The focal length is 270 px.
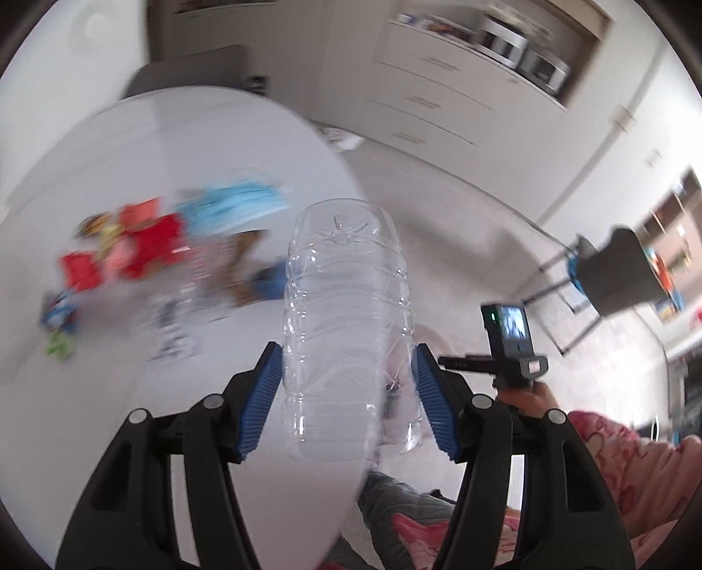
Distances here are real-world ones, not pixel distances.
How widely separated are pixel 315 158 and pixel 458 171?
1.69m

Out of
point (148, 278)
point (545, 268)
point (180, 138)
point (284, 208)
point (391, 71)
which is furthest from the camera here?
point (545, 268)

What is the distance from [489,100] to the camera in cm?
119.9

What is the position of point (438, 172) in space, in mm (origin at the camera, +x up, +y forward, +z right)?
(829, 1773, 675)

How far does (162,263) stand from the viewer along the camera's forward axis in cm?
23.9

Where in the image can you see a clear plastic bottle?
[347, 316]

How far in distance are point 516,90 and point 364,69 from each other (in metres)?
0.97

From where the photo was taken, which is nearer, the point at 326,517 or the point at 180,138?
the point at 326,517

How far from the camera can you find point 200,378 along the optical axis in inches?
8.97

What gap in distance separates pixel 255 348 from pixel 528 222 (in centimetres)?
224.4

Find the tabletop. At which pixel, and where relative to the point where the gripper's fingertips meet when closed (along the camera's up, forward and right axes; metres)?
(145, 176), offset (0.221, 0.206, -0.339)

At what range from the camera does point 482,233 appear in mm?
1556

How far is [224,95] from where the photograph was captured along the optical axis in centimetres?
50.4

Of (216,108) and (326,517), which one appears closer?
(326,517)

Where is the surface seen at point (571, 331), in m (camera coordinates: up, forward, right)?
(-0.312, 1.364, 1.548)

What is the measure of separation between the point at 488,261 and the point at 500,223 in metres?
0.45

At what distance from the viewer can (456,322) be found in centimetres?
120.4

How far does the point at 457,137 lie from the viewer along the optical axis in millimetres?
1511

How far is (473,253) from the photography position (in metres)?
1.45
